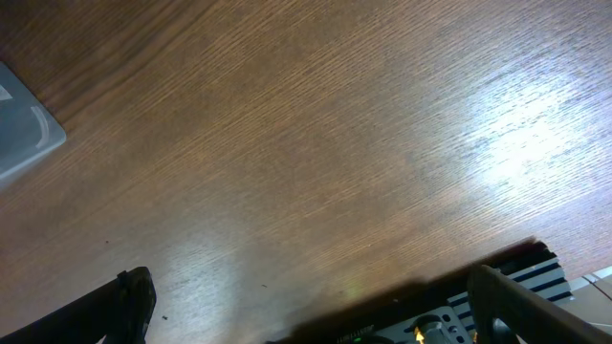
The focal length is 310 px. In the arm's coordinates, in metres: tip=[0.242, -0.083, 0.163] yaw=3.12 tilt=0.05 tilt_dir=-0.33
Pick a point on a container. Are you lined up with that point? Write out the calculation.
Container: at (24, 135)
Spot straight below the gripper: (314, 128)
Error right in the image ≈ -0.204 m
Error up in the image ≈ 0.004 m
Image right, in the arm's axes = (cos(yaw), sin(yaw)) = (cos(3.12), sin(3.12)) = (-1.000, 0.022)
Image up, in the arm's axes = (-sin(yaw), cos(yaw)) = (-0.022, -1.000)
Move = error right · image right + error up · image up = -0.204 · (-1.000, 0.022) + 0.004 · (-0.022, -1.000) = (0.204, -0.008) m
Goal = tip + move = (0.242, -0.083) + (0.204, -0.008) = (0.446, -0.091) m
Length of the move = √(0.204² + (-0.008)²) = 0.204 m
Lined up (within 0.02 m)? 0.204 ≥ 0.02, so no
